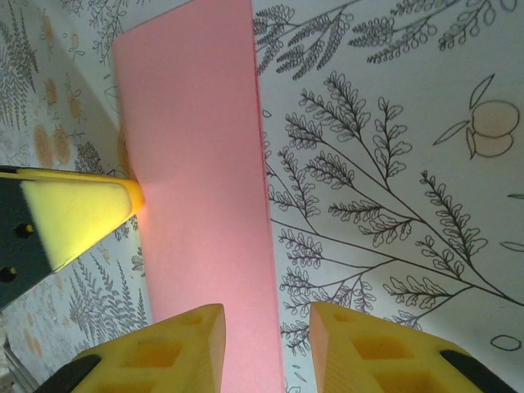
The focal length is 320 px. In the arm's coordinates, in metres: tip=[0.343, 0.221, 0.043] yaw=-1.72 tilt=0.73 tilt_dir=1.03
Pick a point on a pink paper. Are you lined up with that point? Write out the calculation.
Pink paper: pixel (184, 65)
Where the gripper would land if it went straight down: (320, 282)
Offset right in the image ≈ -0.065 m
Offset up in the image ≈ 0.083 m
Image right, in the arm's axes = (cos(yaw), sin(yaw)) = (cos(-1.72), sin(-1.72)) = (-0.149, -0.989)
Image up, in the arm's axes = (-sin(yaw), cos(yaw)) = (0.989, -0.149)
Move = offset right × image right + offset up × image up = -0.065 × (-0.149, -0.989) + 0.083 × (0.989, -0.149) = (0.092, 0.052) m
New position = tip + move = (0.343, 0.221) + (0.092, 0.052) = (0.435, 0.273) m
Distance to move = √(0.092² + 0.052²) = 0.106 m
Lined up (within 0.02 m)? 0.106 ≥ 0.02, so no
